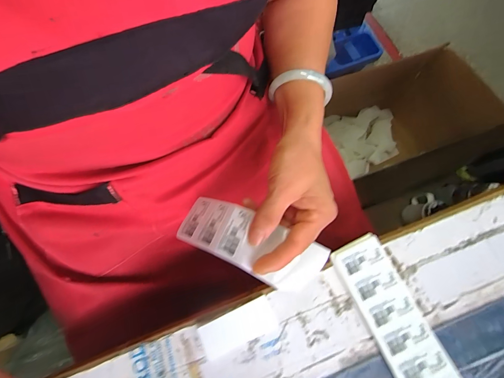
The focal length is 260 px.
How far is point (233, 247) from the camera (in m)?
0.235
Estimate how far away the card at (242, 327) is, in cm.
26.7
